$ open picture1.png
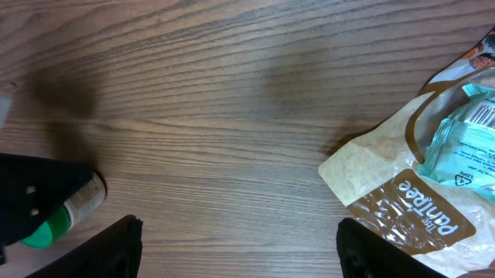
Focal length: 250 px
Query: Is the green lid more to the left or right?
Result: left
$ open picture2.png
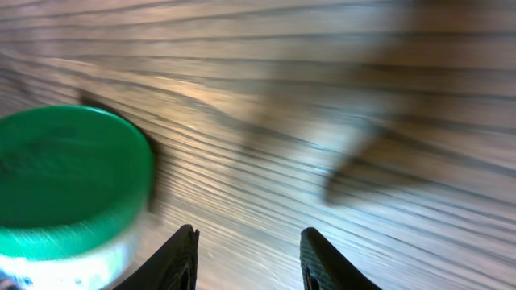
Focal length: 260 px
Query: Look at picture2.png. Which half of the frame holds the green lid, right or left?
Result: left
